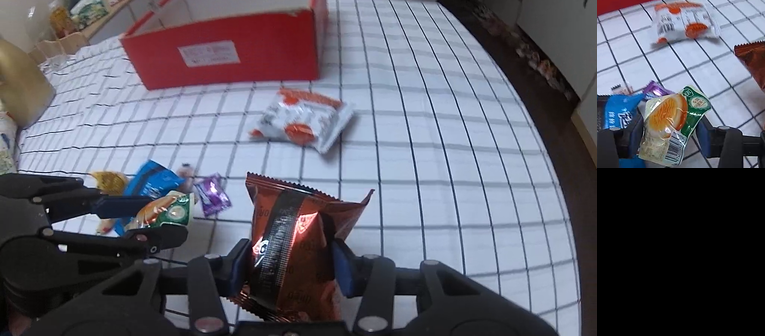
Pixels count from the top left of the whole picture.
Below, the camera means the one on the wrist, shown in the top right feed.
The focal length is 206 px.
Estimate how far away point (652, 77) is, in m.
0.252
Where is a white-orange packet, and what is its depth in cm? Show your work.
Location: (685, 22)
Opposite edges: (653, 24), (715, 18)
Size in pixels = √((715 − 653)² + (24 − 18)²) = 62 px
Actual size ≈ 8.9 cm
Depth = focal length × actual size / size in pixels = 206 × 8.9 / 62 = 29.6 cm
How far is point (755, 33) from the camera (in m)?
0.309
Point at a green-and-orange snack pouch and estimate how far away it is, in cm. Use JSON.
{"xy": [671, 122], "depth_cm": 14.2}
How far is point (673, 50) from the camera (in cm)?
27.8
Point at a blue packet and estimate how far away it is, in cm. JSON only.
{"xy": [606, 114], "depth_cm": 18.6}
